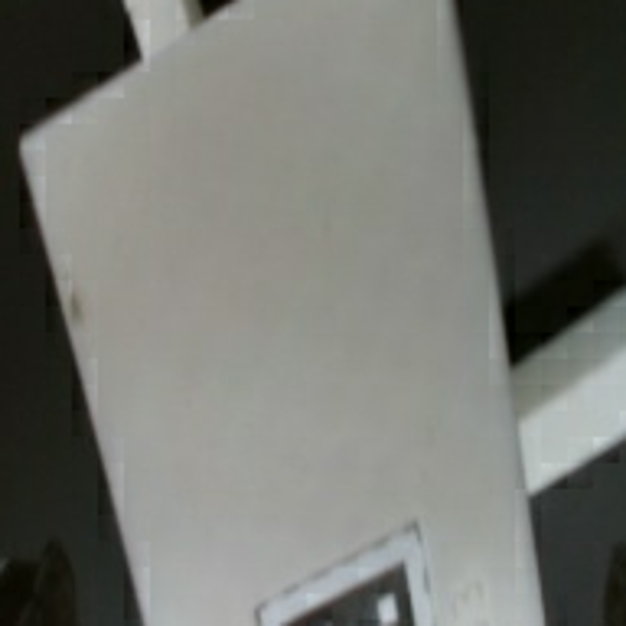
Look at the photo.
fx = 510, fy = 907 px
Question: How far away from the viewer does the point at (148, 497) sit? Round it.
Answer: roughly 8 cm

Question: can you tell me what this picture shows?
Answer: a blurry close view of a big plain off-white panel with part of a black and white square marker near the bottom, and pale bars sticking out behind it over a dark background.

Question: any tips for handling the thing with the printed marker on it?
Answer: hold it by the edges, keep the marker uncovered

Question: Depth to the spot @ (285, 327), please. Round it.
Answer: roughly 7 cm

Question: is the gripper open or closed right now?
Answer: looks open, with dark tips far apart at the bottom corners

